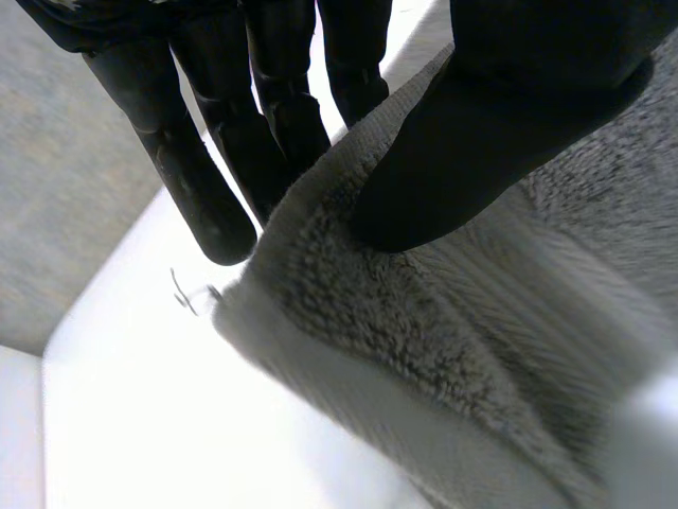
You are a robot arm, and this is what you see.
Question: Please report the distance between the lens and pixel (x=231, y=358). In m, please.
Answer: 0.310

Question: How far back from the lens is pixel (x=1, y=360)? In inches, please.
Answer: 21.0

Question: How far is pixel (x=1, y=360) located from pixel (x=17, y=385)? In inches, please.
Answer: 2.2

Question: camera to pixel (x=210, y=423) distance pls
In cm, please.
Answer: 29.0

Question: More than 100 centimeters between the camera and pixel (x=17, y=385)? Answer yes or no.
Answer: No

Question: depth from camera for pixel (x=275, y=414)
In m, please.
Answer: 0.256

